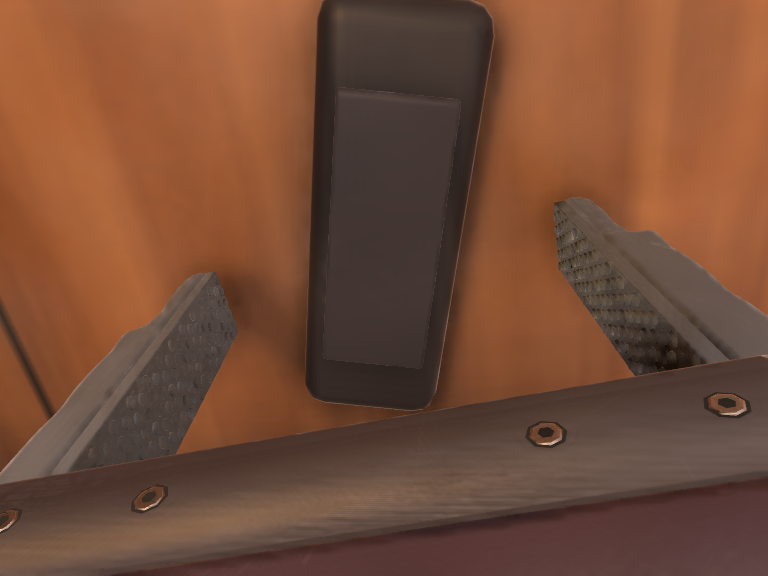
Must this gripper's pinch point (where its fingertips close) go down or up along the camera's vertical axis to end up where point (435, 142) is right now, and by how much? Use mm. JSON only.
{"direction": "up", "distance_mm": 35}

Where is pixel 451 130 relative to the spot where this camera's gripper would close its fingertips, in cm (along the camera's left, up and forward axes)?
(-1.8, 3.8, -2.8)

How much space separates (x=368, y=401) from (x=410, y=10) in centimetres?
12.9

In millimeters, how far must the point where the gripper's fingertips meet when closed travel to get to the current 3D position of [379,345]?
26

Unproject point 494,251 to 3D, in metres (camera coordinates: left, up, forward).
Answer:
(-0.039, 0.013, 0.196)

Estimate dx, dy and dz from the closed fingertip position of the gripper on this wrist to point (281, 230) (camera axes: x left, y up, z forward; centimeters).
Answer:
(3.7, 1.4, 1.0)

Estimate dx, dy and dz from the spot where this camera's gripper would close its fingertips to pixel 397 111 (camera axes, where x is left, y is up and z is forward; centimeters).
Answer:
(-0.3, 4.3, -3.0)

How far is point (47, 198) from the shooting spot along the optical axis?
0.636 feet

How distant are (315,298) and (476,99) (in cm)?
8.1

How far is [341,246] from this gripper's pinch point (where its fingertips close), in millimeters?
19

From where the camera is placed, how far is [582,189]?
0.185m

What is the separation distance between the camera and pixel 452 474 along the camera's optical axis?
64 millimetres

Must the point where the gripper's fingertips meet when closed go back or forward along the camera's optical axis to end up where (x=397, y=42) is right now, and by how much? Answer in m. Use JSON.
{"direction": "back", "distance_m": 0.035}

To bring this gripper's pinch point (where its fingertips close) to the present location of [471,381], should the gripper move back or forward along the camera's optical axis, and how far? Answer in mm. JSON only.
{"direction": "forward", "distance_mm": 35}

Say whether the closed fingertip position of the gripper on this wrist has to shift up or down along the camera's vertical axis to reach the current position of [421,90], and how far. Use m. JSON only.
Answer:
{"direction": "up", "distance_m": 0.049}

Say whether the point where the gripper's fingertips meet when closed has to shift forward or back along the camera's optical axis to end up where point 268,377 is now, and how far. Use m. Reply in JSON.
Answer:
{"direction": "forward", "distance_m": 0.038}

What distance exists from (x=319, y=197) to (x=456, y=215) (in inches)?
1.68

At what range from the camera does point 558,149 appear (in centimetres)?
17.9

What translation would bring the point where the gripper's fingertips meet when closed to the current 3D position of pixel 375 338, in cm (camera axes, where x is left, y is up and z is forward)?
(0.4, -2.3, 0.3)

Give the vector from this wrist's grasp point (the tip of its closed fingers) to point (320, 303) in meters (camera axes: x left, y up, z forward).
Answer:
(0.022, -0.011, 0.003)
